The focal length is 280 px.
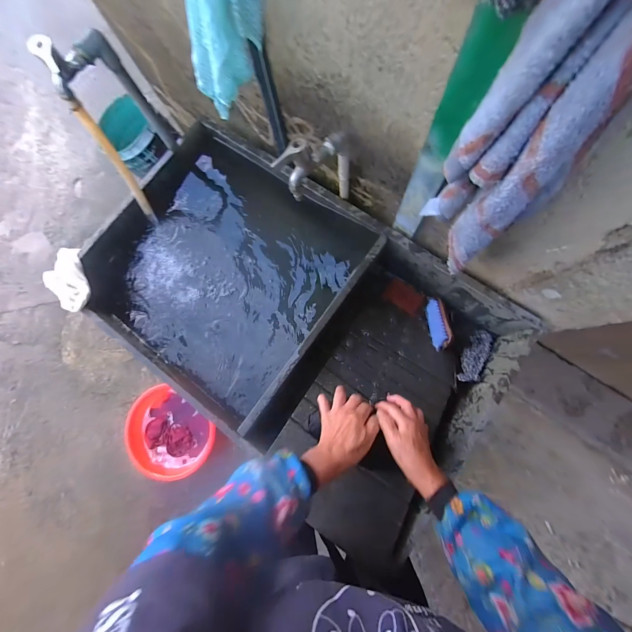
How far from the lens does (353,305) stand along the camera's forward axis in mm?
672

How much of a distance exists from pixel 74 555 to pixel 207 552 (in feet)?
5.021

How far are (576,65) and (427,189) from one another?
0.848ft

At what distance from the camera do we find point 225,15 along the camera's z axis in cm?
33.7

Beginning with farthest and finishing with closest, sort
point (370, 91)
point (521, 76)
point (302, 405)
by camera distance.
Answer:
point (302, 405), point (370, 91), point (521, 76)

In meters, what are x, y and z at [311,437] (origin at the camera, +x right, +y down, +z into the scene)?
(-0.009, 0.232, 0.526)

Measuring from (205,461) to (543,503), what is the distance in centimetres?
129.2

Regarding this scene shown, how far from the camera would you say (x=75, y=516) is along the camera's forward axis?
118.3cm

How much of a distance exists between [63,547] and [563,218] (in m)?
1.934

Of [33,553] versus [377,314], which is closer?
[377,314]

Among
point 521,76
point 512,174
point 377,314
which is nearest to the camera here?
point 521,76

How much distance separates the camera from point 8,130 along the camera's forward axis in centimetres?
141.5

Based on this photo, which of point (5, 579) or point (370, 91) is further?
point (5, 579)

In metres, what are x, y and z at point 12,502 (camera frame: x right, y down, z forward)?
(-1.322, 0.812, 1.202)

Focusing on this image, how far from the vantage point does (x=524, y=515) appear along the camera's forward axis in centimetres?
103.0

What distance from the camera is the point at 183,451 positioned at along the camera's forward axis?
3.680 ft

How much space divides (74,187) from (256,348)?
1513mm

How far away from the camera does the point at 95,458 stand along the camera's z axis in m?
1.215

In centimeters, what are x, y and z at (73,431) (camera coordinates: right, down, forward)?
(-107.6, 51.2, 122.3)

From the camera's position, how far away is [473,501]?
0.360 meters

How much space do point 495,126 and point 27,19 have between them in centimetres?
237.7

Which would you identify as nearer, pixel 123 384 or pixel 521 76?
pixel 521 76

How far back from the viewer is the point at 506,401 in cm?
106.4
